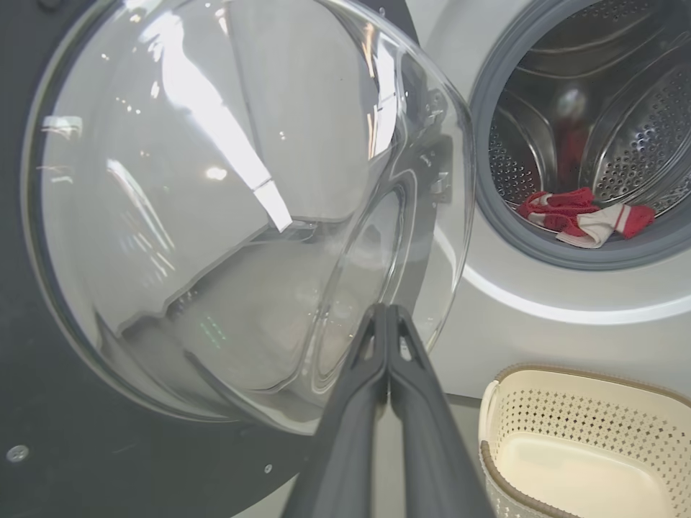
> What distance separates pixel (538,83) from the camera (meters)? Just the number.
0.61
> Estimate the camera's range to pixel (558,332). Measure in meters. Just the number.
0.46
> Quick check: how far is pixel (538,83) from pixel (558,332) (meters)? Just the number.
0.46
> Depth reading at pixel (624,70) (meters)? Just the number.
0.51
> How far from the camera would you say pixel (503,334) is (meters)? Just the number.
0.49
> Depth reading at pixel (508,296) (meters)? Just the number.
0.47
